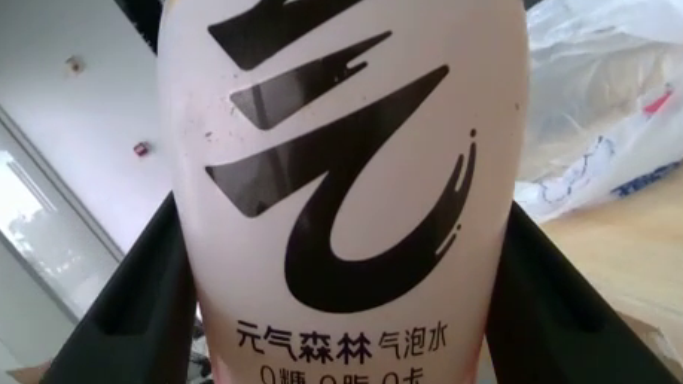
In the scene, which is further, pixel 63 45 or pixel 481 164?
pixel 63 45

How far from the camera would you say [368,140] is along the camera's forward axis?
0.069 metres

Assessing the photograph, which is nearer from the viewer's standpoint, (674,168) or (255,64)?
(255,64)

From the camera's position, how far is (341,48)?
0.066 m

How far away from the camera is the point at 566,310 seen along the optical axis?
0.088 meters

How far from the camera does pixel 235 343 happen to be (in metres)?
0.086

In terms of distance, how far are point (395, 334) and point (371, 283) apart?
11 mm

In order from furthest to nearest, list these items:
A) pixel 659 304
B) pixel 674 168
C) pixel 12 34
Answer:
pixel 12 34 > pixel 674 168 > pixel 659 304

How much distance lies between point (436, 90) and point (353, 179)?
0.017 meters

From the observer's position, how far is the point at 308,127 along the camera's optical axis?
2.69 inches

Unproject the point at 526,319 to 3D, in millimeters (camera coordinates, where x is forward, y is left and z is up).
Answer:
(87, -32, -22)

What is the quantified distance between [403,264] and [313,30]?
0.037m

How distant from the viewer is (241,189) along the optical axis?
0.239 ft

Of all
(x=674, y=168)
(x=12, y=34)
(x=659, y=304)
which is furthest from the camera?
(x=12, y=34)

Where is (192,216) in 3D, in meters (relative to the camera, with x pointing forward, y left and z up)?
(0.080, 0.025, -0.004)

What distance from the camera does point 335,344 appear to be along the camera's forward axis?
81 mm

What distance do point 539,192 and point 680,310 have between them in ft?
0.658

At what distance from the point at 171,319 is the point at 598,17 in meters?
0.598

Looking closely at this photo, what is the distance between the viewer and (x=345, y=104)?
0.221 feet

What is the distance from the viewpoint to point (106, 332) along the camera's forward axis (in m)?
0.076

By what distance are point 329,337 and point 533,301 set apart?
36mm

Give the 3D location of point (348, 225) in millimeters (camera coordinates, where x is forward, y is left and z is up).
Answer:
(73, -1, -5)
